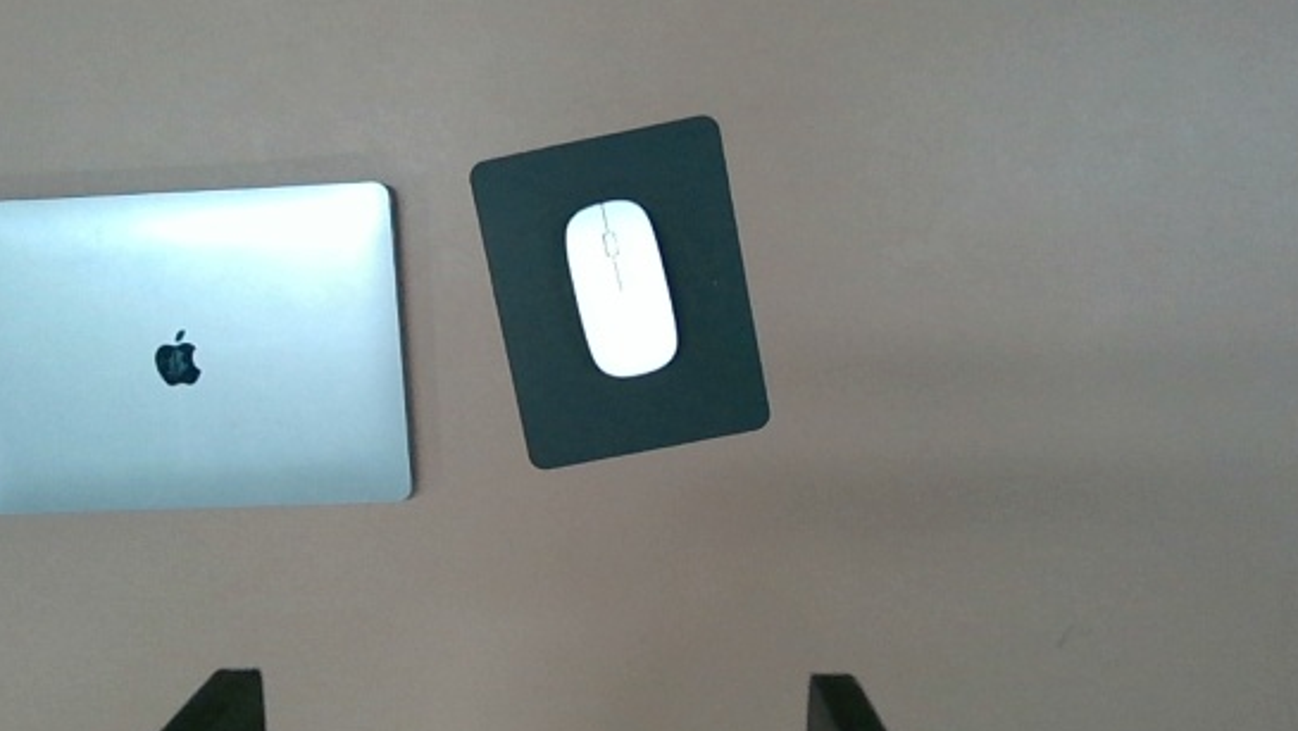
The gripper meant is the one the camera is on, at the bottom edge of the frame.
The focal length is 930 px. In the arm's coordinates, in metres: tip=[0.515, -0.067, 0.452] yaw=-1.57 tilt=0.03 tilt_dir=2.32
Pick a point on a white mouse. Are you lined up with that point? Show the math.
White mouse: at (610, 236)
Where the gripper would land: (593, 391)
Offset right in the image ~ 0.013 m
Offset up in the image ~ 0.101 m
Image right, in the arm's axes = (cos(yaw), sin(yaw)) = (cos(-1.57), sin(-1.57)) = (0.001, -1.000)
Image up, in the arm's axes = (-sin(yaw), cos(yaw)) = (1.000, 0.001)
Move = offset right * image right + offset up * image up = 0.013 * (0.001, -1.000) + 0.101 * (1.000, 0.001) = (0.101, -0.013) m
New position = tip + move = (0.515, -0.067) + (0.101, -0.013) = (0.616, -0.080) m
Length of the move = sqrt(0.101**2 + (-0.013)**2) = 0.102 m
Lined up (within 0.02 m)? 0.102 >= 0.02, so no
